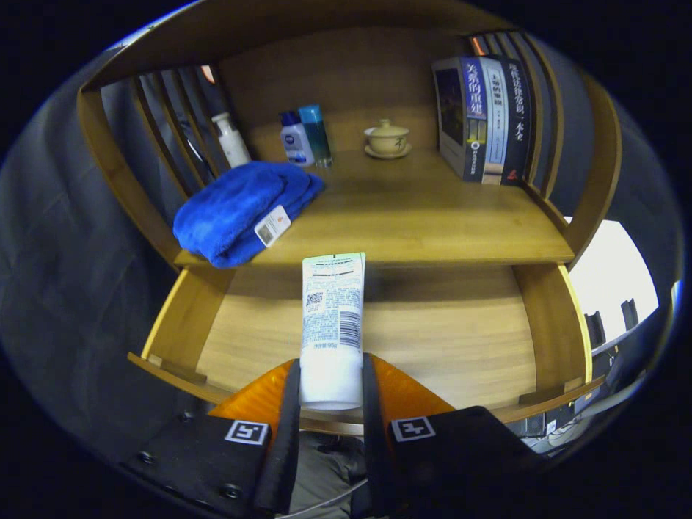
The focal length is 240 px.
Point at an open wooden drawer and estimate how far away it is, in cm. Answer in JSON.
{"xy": [442, 338], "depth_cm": 29.0}
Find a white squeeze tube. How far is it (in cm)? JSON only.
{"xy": [332, 330], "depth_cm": 13.7}
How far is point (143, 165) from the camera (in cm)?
67.7
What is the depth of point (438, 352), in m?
0.28
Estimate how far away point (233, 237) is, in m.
0.25
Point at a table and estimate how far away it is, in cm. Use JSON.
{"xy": [428, 213], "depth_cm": 28.3}
